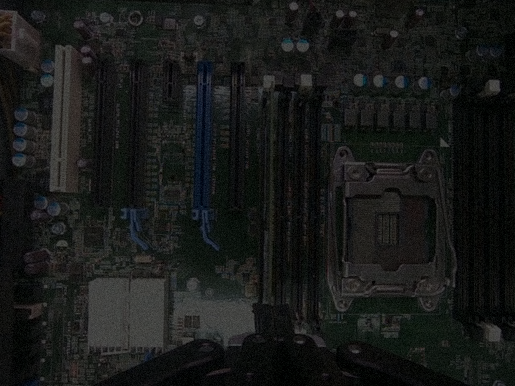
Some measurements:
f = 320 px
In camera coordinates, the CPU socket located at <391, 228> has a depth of 199 millimeters.
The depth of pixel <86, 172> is 195 millimeters.
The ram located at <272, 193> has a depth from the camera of 196 millimeters.
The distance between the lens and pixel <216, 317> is 195 millimeters.
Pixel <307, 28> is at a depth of 197 millimeters.
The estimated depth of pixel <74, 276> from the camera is 193 millimeters.
